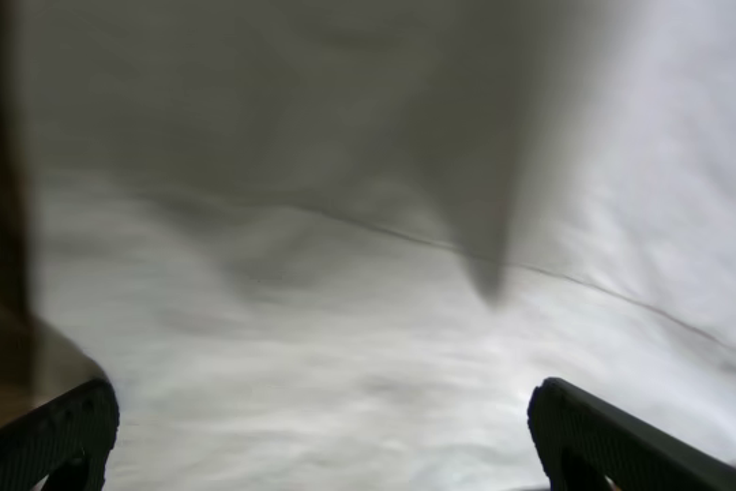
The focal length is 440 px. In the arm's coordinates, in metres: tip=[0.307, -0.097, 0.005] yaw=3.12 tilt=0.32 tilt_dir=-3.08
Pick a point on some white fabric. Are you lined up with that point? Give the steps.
White fabric: pixel (314, 161)
Where the gripper would land: (301, 359)
Error right in the picture ≈ 0.003 m
Error up in the picture ≈ 0.049 m
Picture right, in the arm's axes = (cos(yaw), sin(yaw)) = (cos(3.12), sin(3.12)) = (-1.000, 0.022)
Picture up, in the arm's axes = (-sin(yaw), cos(yaw)) = (-0.022, -1.000)
Move = error right * picture right + error up * picture up = 0.003 * (-1.000, 0.022) + 0.049 * (-0.022, -1.000) = (-0.004, -0.049) m
Goal = tip + move = (0.307, -0.097) + (-0.004, -0.049) = (0.303, -0.146) m
Length of the move = sqrt((-0.004)^2 + (-0.049)^2) = 0.049 m
Lined up (within 0.02 m)? 0.049 >= 0.02, so no
